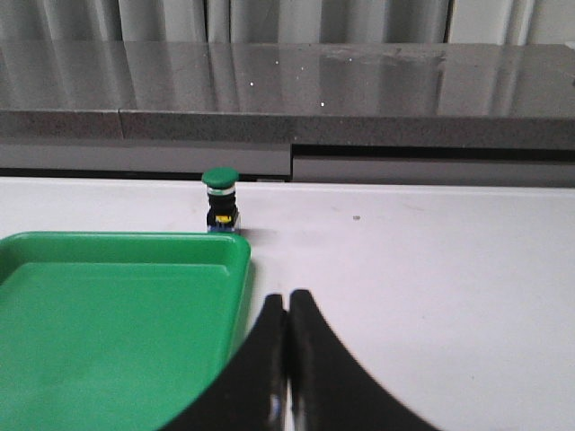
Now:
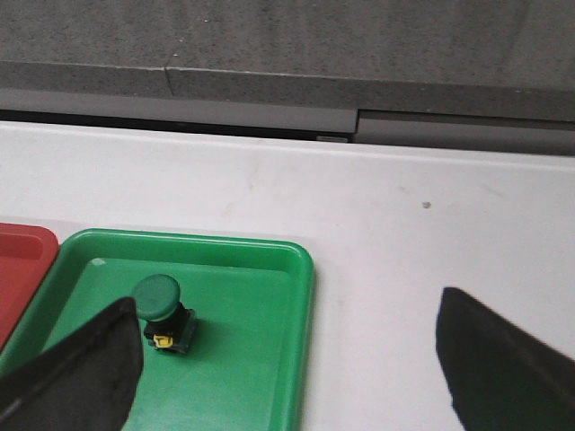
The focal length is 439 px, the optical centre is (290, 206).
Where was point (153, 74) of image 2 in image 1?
[107, 116]
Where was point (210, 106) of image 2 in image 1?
[159, 150]
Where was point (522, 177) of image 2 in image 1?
[437, 198]
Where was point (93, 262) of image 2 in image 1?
[27, 265]
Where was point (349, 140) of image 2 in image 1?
[286, 180]
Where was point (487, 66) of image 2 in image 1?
[394, 109]
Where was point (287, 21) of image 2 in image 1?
[229, 89]
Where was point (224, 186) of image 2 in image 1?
[167, 210]
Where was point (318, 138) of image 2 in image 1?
[258, 180]
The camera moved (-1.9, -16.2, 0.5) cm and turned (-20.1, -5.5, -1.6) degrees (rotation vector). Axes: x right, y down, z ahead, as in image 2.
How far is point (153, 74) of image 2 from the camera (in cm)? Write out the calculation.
In image 1: (107, 116)
Lens distortion: small
Corrected for the turn = (107, 116) rotated by (20.1, 5.5, 1.6) degrees = (137, -63)
Shift in y = -63 - 74 = -137 px
Pixels from centre = -63 - 206 = -269 px
Depth = (focal length * move down - pixels from centre * move ahead) / shift = (439 * (-16.2) - (-269) * 0.5) / (-137) = (-7111.8 - (-134.5)) / (-137) = -6977.3 / (-137) = 50.9 cm
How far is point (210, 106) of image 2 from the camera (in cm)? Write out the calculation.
In image 1: (159, 150)
Lens distortion: small
Corrected for the turn = (159, 150) rotated by (20.1, 5.5, 1.6) degrees = (196, -21)
Shift in y = -21 - 106 = -127 px
Pixels from centre = -21 - 206 = -227 px
Depth = (focal length * move down - pixels from centre * move ahead) / shift = (439 * (-16.2) - (-227) * 0.5) / (-127) = (-7111.8 - (-113.5)) / (-127) = -6998.3 / (-127) = 55.1 cm
